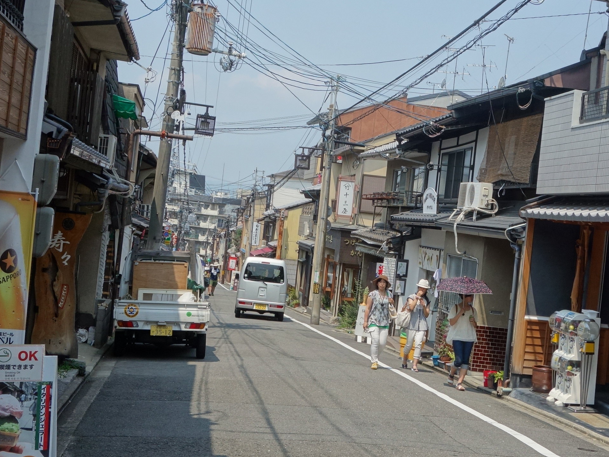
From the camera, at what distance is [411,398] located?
1465 cm

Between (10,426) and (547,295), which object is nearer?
(10,426)

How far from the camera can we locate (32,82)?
34.9 feet

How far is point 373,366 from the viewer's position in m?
18.7

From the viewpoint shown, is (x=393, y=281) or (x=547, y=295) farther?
(x=393, y=281)

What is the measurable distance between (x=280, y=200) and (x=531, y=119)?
5618 centimetres

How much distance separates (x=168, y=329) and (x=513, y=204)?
871cm

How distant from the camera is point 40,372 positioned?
6.95 meters

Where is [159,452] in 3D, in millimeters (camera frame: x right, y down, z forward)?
(-1547, 2400, 9466)

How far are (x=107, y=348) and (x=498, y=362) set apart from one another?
897cm

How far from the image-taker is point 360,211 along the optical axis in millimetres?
43438

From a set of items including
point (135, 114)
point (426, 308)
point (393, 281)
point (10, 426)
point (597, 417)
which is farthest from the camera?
point (393, 281)

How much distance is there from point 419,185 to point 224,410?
66.1 feet

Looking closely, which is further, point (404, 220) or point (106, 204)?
point (404, 220)

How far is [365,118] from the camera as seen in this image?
51351 mm

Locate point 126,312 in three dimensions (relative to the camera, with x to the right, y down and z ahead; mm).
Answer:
(-3655, 1738, 18310)

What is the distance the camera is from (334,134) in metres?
36.1

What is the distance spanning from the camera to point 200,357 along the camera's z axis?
1875 centimetres

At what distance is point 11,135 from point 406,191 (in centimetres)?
2435

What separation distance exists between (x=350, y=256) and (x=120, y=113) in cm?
2139

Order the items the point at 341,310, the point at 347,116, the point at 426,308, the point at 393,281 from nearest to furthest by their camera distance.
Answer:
the point at 426,308 < the point at 393,281 < the point at 341,310 < the point at 347,116

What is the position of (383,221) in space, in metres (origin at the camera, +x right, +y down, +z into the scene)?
(3.56, -0.31, 38.59)

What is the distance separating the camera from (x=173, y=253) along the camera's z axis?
75.6 feet
